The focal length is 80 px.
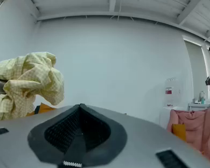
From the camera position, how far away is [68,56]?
1.269m

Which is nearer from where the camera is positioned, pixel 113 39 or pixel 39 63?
pixel 39 63

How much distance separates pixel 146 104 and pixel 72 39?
174.6 cm

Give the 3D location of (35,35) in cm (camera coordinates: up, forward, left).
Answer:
(102.6, 115.4, 151.4)

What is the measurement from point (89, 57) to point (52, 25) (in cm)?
123.8

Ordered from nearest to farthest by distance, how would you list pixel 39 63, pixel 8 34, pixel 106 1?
1. pixel 39 63
2. pixel 8 34
3. pixel 106 1

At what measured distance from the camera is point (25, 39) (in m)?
0.976

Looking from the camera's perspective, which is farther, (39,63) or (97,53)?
(97,53)

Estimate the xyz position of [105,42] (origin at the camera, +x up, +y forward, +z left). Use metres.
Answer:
(0.735, 1.365, -0.032)

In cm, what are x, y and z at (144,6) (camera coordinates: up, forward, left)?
(150.8, 123.0, -96.9)

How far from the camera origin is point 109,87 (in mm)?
1338

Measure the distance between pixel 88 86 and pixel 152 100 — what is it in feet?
3.671

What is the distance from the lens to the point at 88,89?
1.295 m

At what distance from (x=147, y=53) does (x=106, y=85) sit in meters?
0.985

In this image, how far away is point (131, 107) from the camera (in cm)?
136.1

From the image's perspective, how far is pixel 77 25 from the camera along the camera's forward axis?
131.0 cm

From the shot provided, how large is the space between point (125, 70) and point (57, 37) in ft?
4.743

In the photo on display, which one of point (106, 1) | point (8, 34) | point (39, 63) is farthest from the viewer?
point (106, 1)

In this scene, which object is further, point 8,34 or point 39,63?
point 8,34

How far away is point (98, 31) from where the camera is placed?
4.455ft

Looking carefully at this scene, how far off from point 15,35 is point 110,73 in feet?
6.237

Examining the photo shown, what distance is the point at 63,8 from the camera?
109.8 centimetres

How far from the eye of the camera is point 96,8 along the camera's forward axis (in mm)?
1204
